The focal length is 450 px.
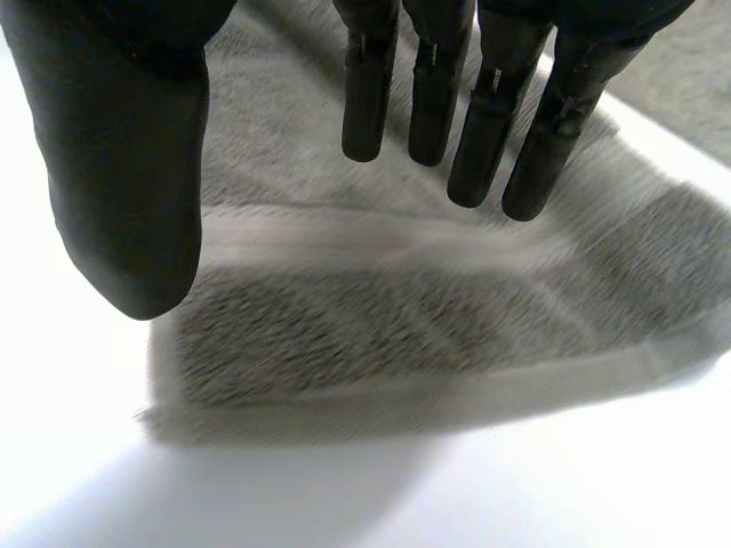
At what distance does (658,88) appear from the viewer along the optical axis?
59.7 cm

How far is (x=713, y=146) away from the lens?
57.7cm

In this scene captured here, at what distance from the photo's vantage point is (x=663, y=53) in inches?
22.97

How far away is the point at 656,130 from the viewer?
23.12 inches

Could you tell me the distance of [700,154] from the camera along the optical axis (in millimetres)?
573
